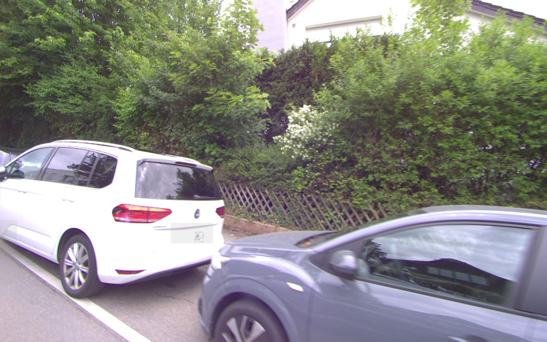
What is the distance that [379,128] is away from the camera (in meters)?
5.05

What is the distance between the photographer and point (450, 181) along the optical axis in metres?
4.91

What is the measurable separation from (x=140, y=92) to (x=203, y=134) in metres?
2.35

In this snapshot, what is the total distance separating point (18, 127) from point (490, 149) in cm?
2145

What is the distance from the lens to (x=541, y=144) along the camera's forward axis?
3881 millimetres

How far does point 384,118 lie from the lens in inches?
197

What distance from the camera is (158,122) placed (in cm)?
848

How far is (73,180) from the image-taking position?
3.35 m

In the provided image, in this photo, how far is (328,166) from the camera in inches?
228

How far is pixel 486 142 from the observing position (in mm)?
4793

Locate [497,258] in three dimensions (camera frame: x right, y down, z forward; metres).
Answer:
(1.92, 0.66, 2.43)

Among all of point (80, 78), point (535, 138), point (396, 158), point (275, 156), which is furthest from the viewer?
point (80, 78)

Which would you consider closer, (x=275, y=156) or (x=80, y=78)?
(x=275, y=156)

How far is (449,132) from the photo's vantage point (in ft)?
14.2

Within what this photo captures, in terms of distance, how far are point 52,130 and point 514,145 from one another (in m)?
15.8

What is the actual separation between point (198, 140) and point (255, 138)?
1.53 meters

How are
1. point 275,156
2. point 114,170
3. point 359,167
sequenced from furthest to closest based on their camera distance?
1. point 275,156
2. point 359,167
3. point 114,170

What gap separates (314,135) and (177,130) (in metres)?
4.69

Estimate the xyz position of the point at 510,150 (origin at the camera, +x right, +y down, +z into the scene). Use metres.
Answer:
(3.41, -0.39, 4.07)

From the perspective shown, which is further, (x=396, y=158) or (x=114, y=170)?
(x=396, y=158)

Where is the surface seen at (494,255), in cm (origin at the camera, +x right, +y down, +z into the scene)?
(185, 62, 237)

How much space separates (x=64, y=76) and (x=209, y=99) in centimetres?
730

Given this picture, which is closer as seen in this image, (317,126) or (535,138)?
(535,138)
